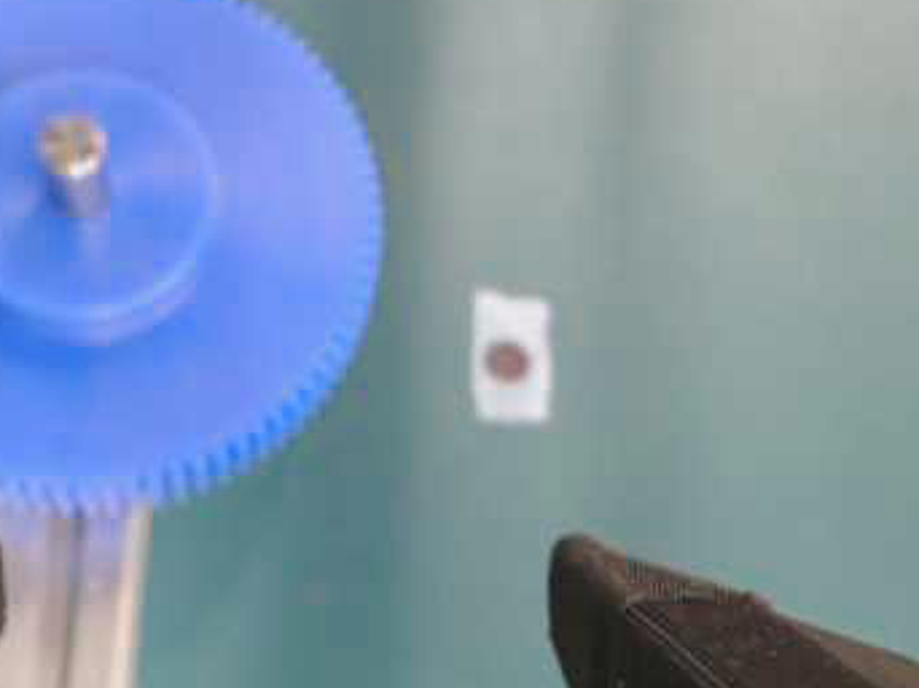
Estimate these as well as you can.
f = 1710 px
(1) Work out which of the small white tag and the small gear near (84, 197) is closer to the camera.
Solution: The small gear
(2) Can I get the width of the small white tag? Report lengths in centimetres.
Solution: Roughly 2.0 centimetres
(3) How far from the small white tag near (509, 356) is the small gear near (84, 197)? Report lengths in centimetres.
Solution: Roughly 12.7 centimetres
